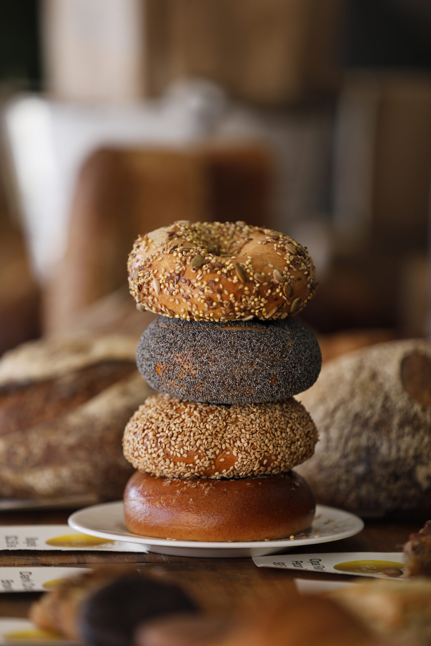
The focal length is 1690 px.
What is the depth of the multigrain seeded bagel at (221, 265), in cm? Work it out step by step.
Edge pixels: (128, 273), (316, 273)
Physical span: about 10.2 cm
Span in pixels = 316 - 128 = 188 px
Depth = focal length * physical span / span in pixels = 1690 * 10.2 / 188 = 91.7 cm
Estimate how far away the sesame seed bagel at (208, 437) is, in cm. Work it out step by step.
Edge pixels: (123, 434), (317, 440)
Physical span: about 10.6 cm
Span in pixels = sqrt((317 - 123)^2 + (440 - 434)^2) = 194 px
Depth = focal length * physical span / span in pixels = 1690 * 10.6 / 194 = 92.3 cm
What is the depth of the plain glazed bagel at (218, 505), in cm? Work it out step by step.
Edge pixels: (123, 505), (315, 505)
Physical span: about 10.3 cm
Span in pixels = 315 - 123 = 192 px
Depth = focal length * physical span / span in pixels = 1690 * 10.3 / 192 = 90.7 cm
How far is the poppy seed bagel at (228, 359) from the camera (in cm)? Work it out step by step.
Edge pixels: (136, 359), (321, 361)
Physical span: about 10.1 cm
Span in pixels = sqrt((321 - 136)^2 + (361 - 359)^2) = 185 px
Depth = focal length * physical span / span in pixels = 1690 * 10.1 / 185 = 92.3 cm
